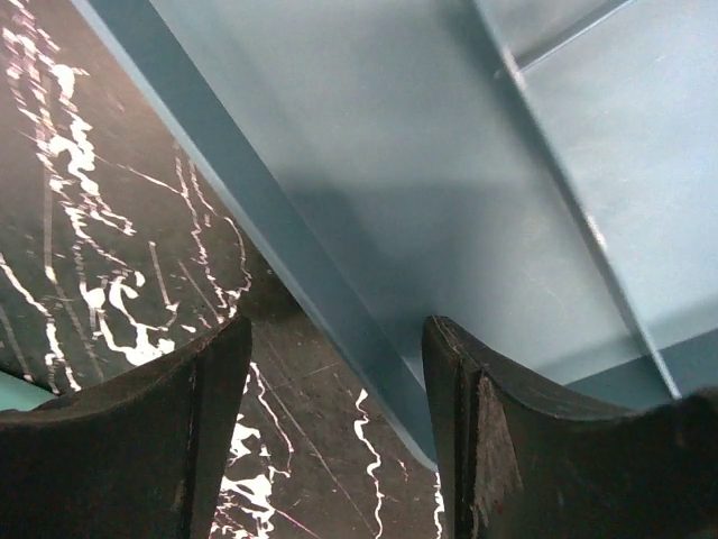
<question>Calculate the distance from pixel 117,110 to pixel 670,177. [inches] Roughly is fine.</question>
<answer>Straight line: 7 inches.</answer>
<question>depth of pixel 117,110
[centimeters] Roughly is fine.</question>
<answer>It's roughly 14 centimeters from the lens.</answer>
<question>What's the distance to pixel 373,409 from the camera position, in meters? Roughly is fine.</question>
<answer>The depth is 0.18 meters.</answer>
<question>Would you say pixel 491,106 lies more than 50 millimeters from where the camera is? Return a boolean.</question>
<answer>true</answer>
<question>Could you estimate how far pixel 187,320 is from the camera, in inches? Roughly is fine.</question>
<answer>I'd say 7 inches.</answer>
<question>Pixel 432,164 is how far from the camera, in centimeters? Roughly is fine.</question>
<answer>That's 13 centimeters.</answer>
